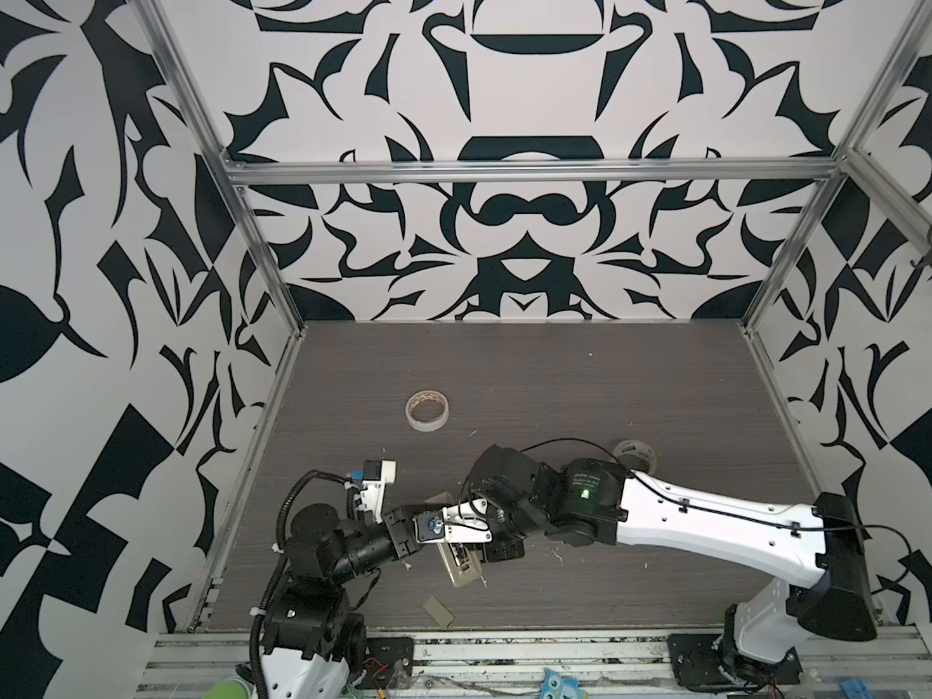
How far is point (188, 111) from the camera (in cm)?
84.3
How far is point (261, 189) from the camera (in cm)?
99.2
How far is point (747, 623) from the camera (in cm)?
62.3
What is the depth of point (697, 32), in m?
0.782
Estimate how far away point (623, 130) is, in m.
0.903
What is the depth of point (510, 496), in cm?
52.2
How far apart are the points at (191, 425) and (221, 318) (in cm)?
22.1
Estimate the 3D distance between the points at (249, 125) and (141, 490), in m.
0.662
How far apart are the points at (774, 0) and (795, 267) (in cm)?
54.7
